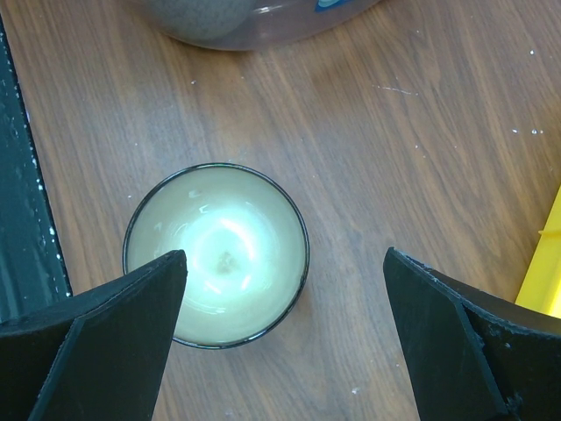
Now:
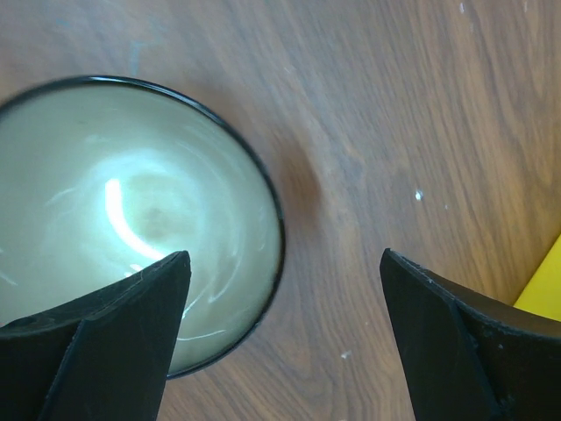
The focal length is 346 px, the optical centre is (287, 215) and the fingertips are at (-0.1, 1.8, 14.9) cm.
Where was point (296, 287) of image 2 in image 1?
[316, 322]
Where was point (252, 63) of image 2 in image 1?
[294, 172]
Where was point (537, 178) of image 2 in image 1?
[489, 251]
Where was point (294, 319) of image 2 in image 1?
[314, 351]
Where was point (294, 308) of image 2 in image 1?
[314, 341]
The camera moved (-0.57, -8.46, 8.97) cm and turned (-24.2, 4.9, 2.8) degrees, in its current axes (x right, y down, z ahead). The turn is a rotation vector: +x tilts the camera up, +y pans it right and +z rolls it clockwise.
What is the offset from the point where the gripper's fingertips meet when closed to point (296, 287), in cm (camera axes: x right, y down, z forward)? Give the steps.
Same point in image 1: (316, 322)
Lens distortion: small
Without the rotation = (316, 322) rotated by (24.2, -4.9, -2.8) degrees = (287, 172)
Shift in y = 172 - 287 = -115 px
Pixels from centre = 172 - 215 = -43 px
Depth = (focal length * move down - pixels from centre * move ahead) / shift = (346 * (-8.46) - (-43) * 8.97) / (-115) = (-2927.16 - (-385.71)) / (-115) = -2541.45 / (-115) = 22.1 cm
Right of the camera = (x - centre x) * depth / focal length = (296 - 287) * 22.1 / 346 = 0.6 cm
Down from the camera = (y - centre y) * depth / focal length = (287 - 215) * 22.1 / 346 = 4.6 cm
Offset = (right, down, depth) - fingertips = (0.6, 4.6, 22.1) - (-0.1, 1.8, 14.9) = (0.7, 2.8, 7.2) cm
Would closing now pinch that exact spot? no
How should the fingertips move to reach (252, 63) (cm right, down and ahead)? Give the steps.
Same point in image 1: (294, 172)
Lens distortion: small
Without the rotation = (294, 172) rotated by (24.2, -4.9, -2.8) degrees = (256, 5)
Shift in y = 5 - 63 = -58 px
Pixels from centre = 5 - 215 = -210 px
Depth = (focal length * move down - pixels from centre * move ahead) / shift = (346 * (-8.46) - (-210) * 8.97) / (-58) = (-2927.16 - (-1883.7)) / (-58) = -1043.46 / (-58) = 18.0 cm
Right of the camera = (x - centre x) * depth / focal length = (252 - 287) * 18.0 / 346 = -1.8 cm
Down from the camera = (y - centre y) * depth / focal length = (63 - 215) * 18.0 / 346 = -7.9 cm
Offset = (right, down, depth) - fingertips = (-1.8, -7.9, 18.0) - (-0.1, 1.8, 14.9) = (-1.7, -9.7, 3.1) cm
Would closing now pinch that exact spot? no
